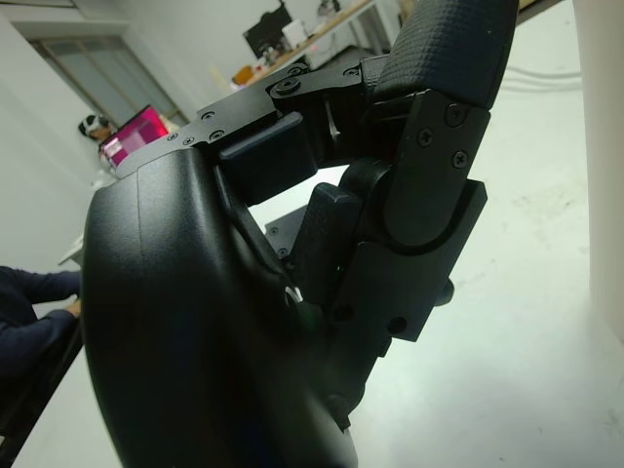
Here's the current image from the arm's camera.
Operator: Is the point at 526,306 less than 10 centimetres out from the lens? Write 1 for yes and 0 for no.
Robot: 0
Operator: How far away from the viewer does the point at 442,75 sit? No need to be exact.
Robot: Approx. 6 centimetres.
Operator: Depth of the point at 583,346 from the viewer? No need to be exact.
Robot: Approx. 14 centimetres.
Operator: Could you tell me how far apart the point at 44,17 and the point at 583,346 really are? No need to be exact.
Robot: Approx. 384 centimetres.
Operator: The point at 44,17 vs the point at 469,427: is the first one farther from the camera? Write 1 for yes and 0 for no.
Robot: 1
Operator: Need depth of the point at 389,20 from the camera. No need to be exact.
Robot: Approx. 261 centimetres.
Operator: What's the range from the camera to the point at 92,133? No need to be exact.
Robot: Approx. 234 centimetres.
